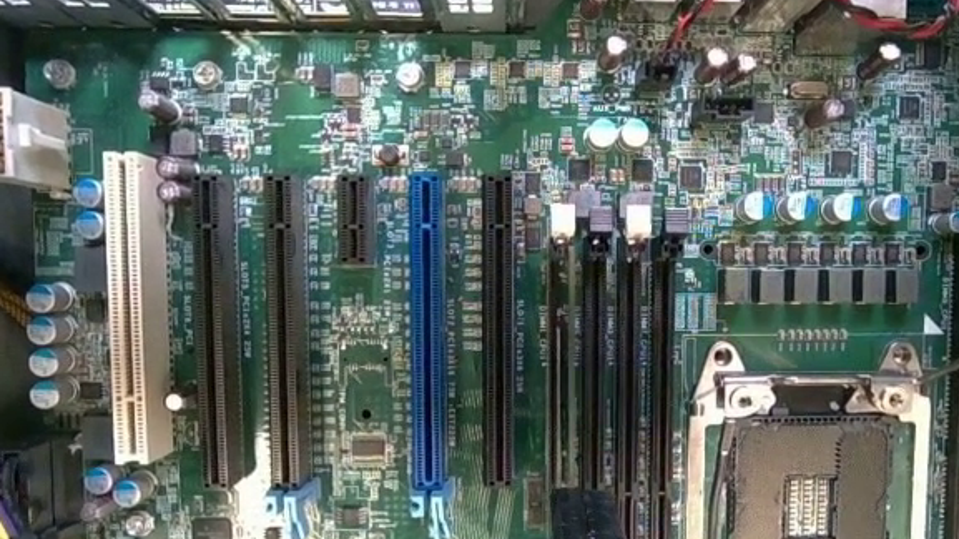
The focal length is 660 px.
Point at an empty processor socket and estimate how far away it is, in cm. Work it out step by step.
Pixel: (813, 503)
Endpoints: (729, 496), (885, 506)
Apparent size = sqrt((885 - 729)**2 + (506 - 496)**2) = 156 px
Physical size ~ 5.1 cm
Depth = focal length * physical size / apparent size = 660 * 5.1 / 156 = 21.6 cm
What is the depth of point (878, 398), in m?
0.199
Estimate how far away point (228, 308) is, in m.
0.192
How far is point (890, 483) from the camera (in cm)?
20.4
